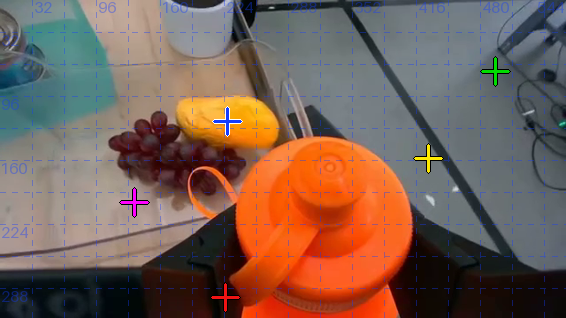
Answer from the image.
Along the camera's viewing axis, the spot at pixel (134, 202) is 29.9 centimeters out.
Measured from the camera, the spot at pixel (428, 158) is 151.8 centimeters away.
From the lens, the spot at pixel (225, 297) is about 6.9 centimeters away.
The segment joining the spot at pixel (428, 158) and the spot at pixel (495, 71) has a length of 105.0 centimeters.
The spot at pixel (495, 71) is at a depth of 198.7 centimeters.
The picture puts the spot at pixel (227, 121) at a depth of 28.9 centimeters.
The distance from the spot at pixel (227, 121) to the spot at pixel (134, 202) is 13.0 centimeters.
